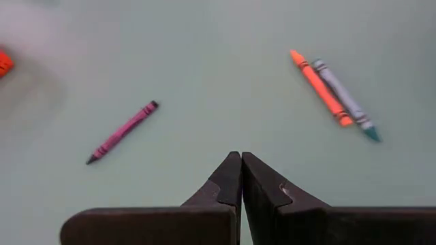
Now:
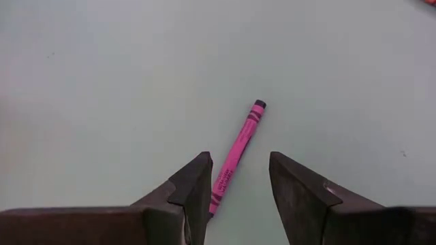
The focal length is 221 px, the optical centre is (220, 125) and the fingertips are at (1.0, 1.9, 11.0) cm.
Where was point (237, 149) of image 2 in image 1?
[127, 125]
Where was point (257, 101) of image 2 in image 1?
[152, 101]
